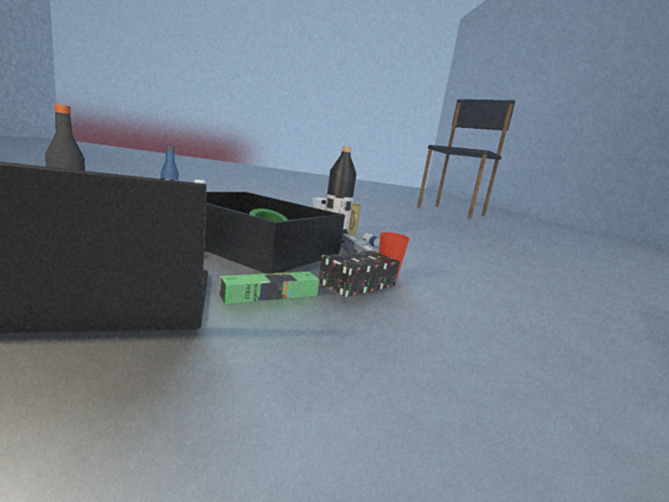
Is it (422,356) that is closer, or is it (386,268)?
(422,356)

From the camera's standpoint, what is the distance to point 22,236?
0.395 m

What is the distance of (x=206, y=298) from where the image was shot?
62.1cm

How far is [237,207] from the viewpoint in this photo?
3.835 feet

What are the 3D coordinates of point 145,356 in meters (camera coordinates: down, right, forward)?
(0.132, -0.237, 0.437)

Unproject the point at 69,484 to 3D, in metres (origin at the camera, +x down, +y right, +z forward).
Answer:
(0.181, -0.205, 0.270)

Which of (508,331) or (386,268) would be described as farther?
(386,268)

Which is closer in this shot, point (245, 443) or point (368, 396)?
point (245, 443)

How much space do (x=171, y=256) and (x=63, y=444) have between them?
22.0 centimetres

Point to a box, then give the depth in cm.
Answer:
[267, 287], 63.9 cm

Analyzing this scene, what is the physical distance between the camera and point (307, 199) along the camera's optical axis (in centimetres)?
218.4

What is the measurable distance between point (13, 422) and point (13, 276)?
182mm

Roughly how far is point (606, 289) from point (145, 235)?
49.65 inches

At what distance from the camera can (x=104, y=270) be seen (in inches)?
17.20

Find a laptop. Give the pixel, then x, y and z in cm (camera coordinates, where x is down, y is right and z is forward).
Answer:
[99, 251], at (0.1, -28.6, 42.4)

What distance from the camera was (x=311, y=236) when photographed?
2.879 feet

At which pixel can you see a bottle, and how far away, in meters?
(341, 186), 1.107 meters

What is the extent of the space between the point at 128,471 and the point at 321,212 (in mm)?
810

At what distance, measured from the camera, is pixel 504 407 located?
17.21 inches

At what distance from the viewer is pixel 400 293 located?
2.573 feet
